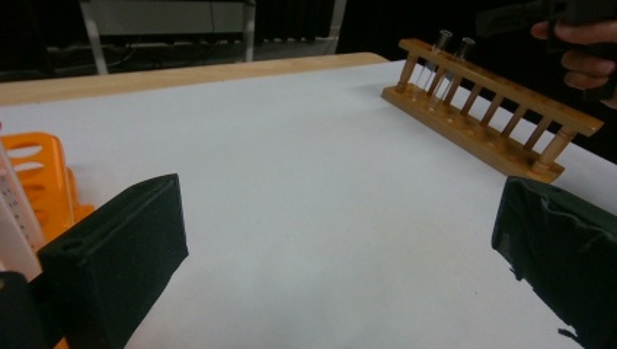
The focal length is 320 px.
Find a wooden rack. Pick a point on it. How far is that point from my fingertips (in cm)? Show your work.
Where the fingertips would meet: pixel (337, 193), depth ≈ 11.2 cm
Wooden rack: pixel (511, 156), depth ≈ 37.1 cm
Ahead = object depth − fingertip depth = 37.1 − 11.2 = 25.9 cm
Right of the fingertips ≈ 23.1 cm
Down from the fingertips ≈ -2.8 cm
Distance = √(ahead² + right² + down²) = √(25.9² + 23.1² + (-2.8)²) = 34.8 cm
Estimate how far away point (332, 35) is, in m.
2.690
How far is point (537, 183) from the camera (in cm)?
7.8
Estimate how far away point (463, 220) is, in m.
0.293
